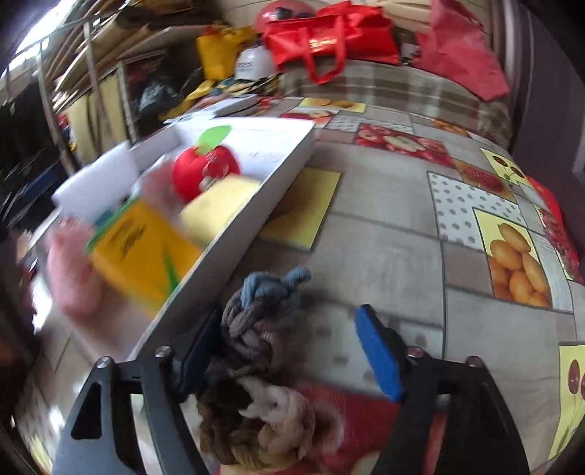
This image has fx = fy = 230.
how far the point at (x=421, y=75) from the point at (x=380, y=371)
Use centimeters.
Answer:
69.7
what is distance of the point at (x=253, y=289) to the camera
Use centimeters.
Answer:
11.2
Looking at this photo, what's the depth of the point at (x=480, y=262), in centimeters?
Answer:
14.7
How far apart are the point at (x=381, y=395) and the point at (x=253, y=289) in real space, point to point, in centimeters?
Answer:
9.1
